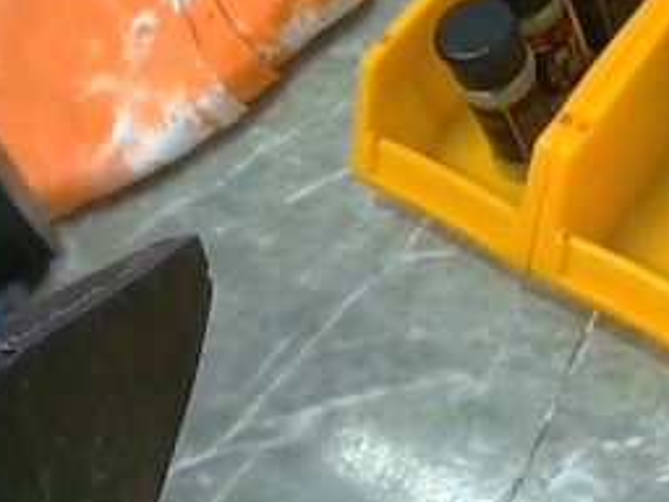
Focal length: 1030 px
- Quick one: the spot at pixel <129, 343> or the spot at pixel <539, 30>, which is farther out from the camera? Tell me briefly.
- I think the spot at pixel <539, 30>.
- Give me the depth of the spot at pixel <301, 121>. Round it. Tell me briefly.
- About 62cm from the camera.
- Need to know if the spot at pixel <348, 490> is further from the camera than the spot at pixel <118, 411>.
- yep
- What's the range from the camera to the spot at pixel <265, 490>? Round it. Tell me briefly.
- Approximately 51cm.
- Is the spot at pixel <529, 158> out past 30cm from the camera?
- yep
